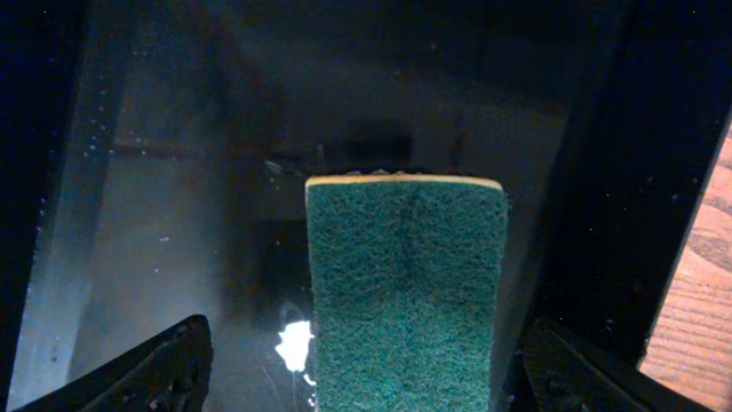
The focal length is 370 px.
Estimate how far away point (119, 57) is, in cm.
12.0
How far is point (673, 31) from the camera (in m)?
0.106
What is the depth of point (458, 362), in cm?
9.9
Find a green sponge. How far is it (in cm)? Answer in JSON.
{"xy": [406, 287], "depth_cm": 9.9}
